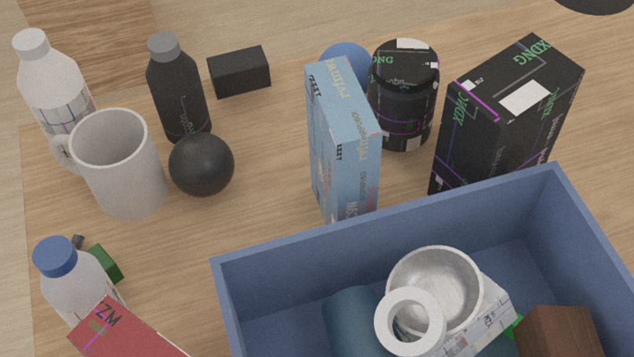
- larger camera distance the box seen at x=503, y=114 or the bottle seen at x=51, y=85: the bottle
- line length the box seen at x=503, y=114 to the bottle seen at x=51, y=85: 41.5 centimetres
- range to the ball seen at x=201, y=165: 63.4 centimetres
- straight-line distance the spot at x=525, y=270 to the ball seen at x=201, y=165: 32.8 centimetres
